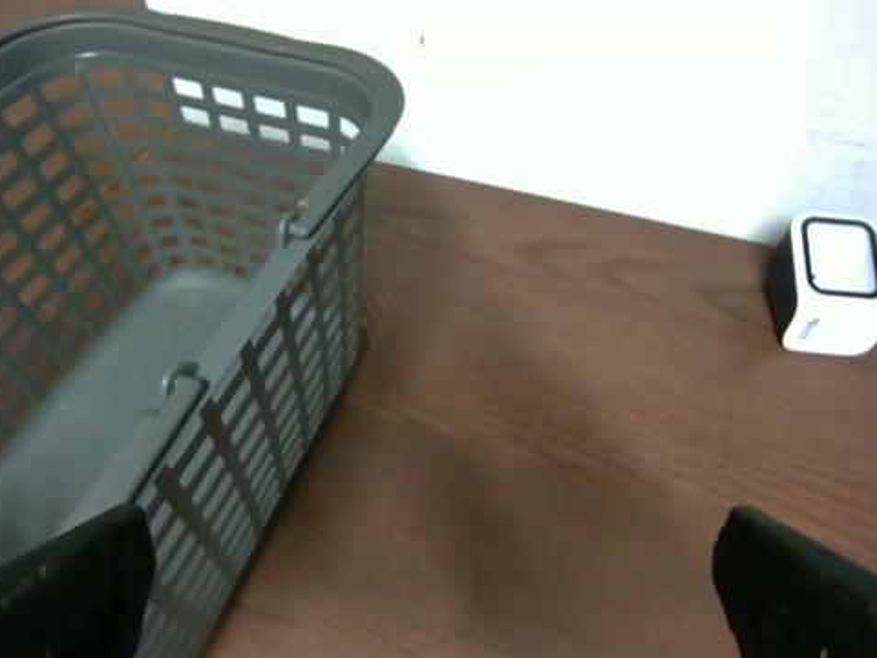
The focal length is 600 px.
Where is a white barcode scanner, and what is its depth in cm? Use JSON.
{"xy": [830, 295], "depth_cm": 55.4}
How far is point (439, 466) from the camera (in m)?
0.511
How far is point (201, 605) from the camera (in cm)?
35.8
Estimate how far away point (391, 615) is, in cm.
43.9
